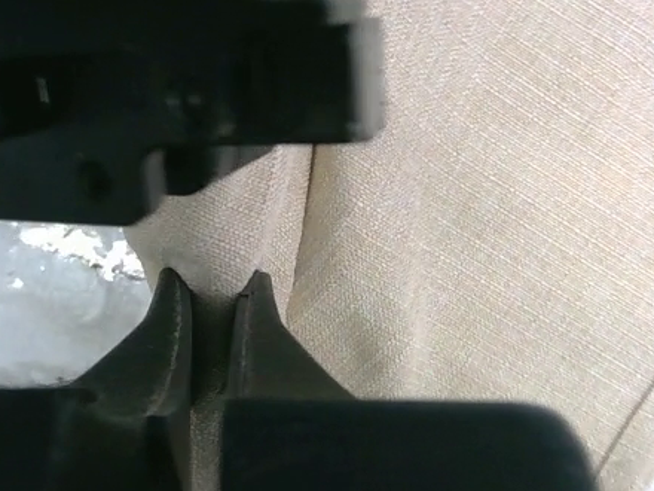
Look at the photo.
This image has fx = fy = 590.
- forward gap from the gripper tips along the gripper's pointing direction to the cloth at [515, 246] (metres): 0.016
- the cloth at [515, 246] side relative to gripper (left/right): right
